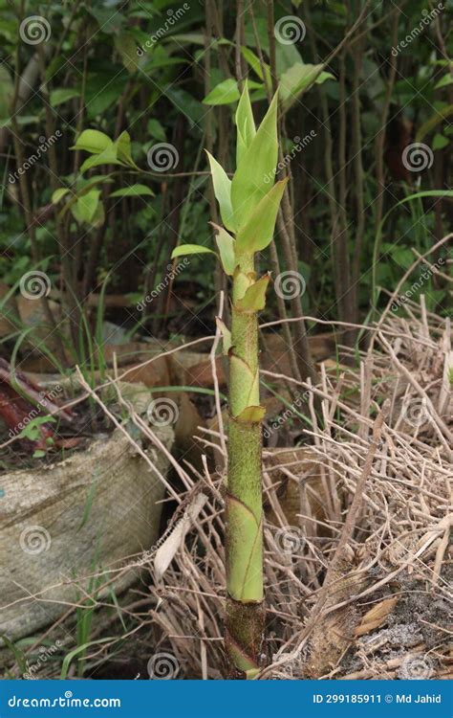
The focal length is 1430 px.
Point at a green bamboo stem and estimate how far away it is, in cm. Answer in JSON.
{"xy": [243, 487], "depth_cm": 186.9}
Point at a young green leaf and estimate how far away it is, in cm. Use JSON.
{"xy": [255, 168], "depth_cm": 173.7}
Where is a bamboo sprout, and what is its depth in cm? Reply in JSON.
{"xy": [245, 395], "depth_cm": 184.1}
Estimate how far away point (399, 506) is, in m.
2.133
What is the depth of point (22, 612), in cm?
246.8
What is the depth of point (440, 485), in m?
2.147
